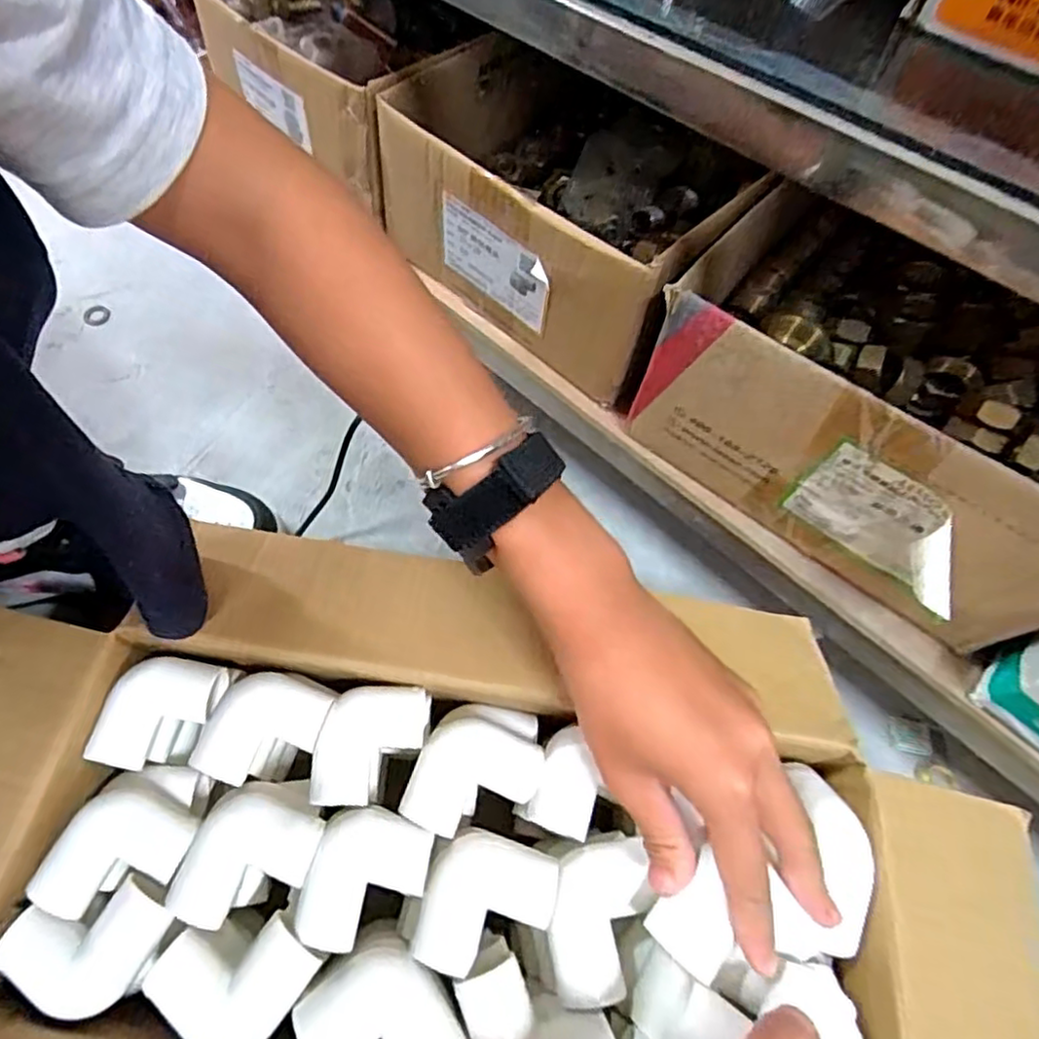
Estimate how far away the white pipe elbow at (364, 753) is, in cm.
34.7
